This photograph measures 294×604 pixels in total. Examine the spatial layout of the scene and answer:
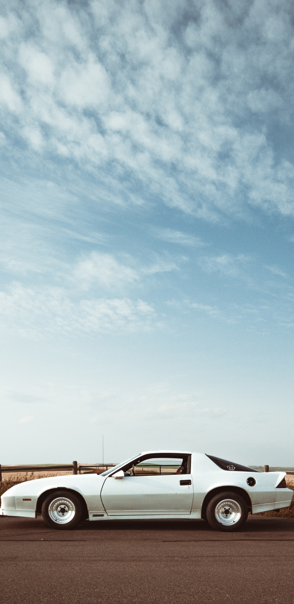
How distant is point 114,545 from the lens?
20.8 feet

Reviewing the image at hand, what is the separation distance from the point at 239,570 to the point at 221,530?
8.72ft

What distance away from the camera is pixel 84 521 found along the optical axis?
830cm

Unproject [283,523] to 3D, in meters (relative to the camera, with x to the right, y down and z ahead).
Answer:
(2.60, 4.23, 9.11)

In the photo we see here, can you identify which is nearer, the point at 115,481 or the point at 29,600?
the point at 29,600

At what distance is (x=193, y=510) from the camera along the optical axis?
25.0ft

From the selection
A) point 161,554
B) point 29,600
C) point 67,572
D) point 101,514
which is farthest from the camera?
point 101,514

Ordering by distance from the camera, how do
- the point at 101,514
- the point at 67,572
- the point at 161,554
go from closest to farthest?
1. the point at 67,572
2. the point at 161,554
3. the point at 101,514

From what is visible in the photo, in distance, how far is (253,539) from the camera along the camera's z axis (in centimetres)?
696

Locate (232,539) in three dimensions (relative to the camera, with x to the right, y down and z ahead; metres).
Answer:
(1.23, 3.44, 6.92)

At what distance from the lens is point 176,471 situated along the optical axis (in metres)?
8.00

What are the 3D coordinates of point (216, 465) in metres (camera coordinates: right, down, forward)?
(1.17, 2.75, 8.01)

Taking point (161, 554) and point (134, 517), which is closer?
point (161, 554)

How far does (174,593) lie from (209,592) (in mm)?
314

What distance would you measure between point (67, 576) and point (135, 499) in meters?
2.98

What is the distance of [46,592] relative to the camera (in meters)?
4.17

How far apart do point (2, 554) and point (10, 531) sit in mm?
2231

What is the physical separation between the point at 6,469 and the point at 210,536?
42.5 ft

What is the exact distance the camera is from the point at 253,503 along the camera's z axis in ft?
25.3

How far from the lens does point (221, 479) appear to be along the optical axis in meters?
7.77

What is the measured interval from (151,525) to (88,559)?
316 cm

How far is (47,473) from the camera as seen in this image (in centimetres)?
4091
